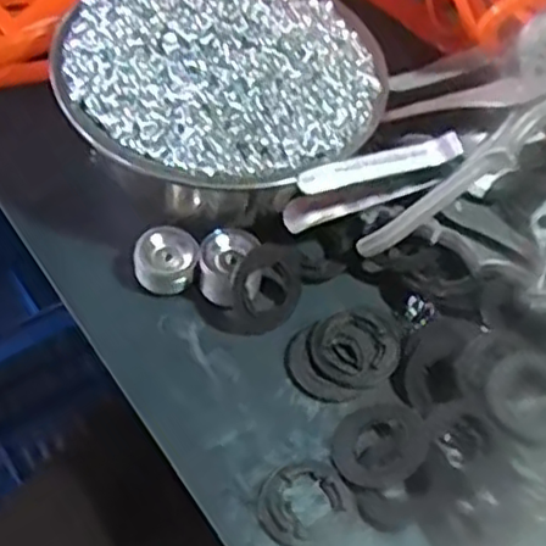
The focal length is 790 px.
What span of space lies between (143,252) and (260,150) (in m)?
0.09

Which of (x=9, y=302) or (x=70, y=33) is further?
(x=9, y=302)

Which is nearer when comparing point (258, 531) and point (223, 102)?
point (258, 531)

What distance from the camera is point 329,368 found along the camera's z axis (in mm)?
425

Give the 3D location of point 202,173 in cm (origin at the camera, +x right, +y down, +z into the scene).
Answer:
(-3.6, -5.0, 40.9)

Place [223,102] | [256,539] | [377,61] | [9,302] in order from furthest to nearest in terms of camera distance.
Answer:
[9,302] → [377,61] → [223,102] → [256,539]

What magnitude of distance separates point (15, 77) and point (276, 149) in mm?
205

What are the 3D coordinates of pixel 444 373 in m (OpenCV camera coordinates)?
(0.091, 0.054, 0.421)

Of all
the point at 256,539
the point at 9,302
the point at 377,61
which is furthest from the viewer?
the point at 9,302

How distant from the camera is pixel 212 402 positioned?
16.51 inches

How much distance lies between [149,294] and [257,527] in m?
0.15

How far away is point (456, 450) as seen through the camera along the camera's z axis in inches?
15.73

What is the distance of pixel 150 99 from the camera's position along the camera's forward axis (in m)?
0.42

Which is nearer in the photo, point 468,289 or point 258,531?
point 258,531

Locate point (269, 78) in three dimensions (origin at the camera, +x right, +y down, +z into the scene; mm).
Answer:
(-2, -104, 444)

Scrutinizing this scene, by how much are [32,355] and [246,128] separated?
0.33 meters

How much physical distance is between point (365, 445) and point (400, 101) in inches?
8.79

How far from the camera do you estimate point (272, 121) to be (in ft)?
1.42

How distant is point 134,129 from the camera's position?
0.42 meters

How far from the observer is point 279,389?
0.42 metres

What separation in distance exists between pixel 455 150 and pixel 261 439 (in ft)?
0.61

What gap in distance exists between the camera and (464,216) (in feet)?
1.55

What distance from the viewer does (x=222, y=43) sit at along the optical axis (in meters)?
0.45
